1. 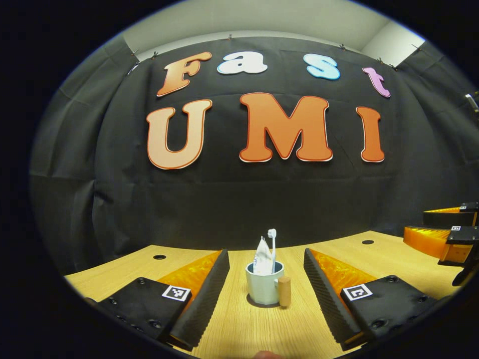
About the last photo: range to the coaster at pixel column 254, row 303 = 10 inches.
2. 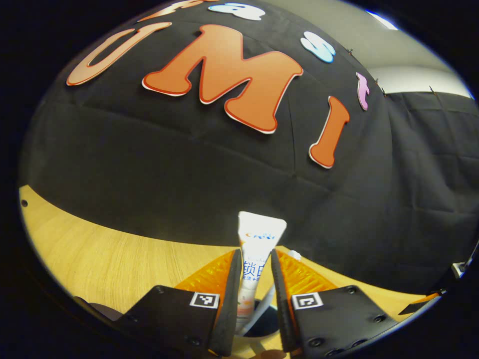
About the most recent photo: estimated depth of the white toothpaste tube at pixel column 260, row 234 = 5 inches.
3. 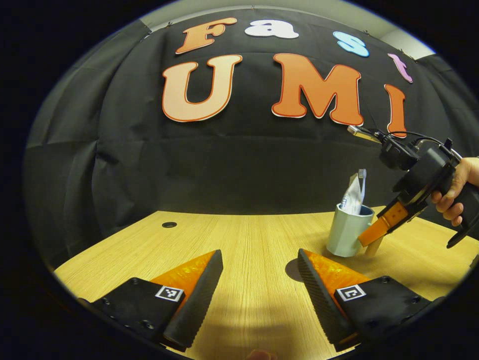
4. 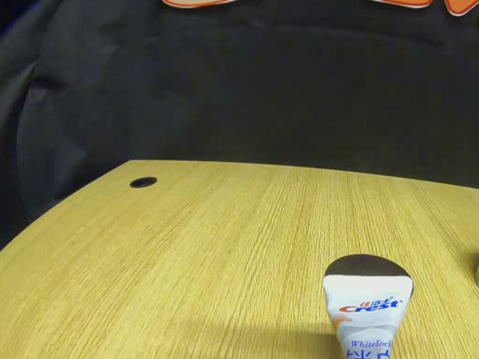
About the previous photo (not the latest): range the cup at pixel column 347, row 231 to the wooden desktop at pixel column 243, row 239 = 11 inches.
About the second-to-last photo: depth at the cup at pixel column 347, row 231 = 10 inches.
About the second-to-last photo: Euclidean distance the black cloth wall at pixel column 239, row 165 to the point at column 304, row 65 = 20 inches.
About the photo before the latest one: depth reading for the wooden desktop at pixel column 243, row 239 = 17 inches.
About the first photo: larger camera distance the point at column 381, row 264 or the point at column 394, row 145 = The point at column 394, row 145.
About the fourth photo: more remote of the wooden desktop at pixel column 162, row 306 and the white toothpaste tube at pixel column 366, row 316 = The wooden desktop.
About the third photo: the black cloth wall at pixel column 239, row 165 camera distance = 22 inches.
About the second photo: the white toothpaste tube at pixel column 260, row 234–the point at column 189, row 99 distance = 14 inches.
